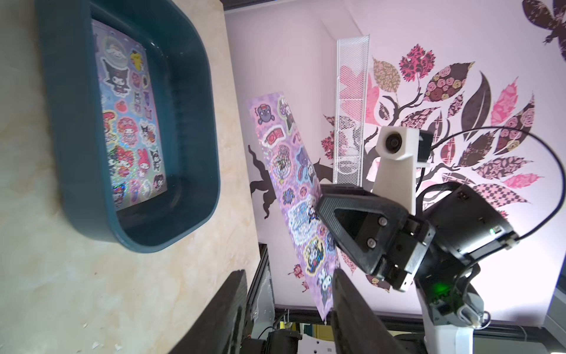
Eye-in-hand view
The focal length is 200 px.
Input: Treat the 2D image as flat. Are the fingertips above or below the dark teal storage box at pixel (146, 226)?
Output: below
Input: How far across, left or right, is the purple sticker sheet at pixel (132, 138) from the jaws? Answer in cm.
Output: left by 17.0
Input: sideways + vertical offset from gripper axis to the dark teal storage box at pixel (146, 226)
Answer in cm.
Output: left by 15.7, then down by 6.7
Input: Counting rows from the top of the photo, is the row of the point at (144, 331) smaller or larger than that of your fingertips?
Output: larger
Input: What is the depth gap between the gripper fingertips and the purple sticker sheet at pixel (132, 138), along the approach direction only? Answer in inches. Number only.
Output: 5.9
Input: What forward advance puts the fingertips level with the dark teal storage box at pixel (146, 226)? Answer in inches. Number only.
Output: 4.3
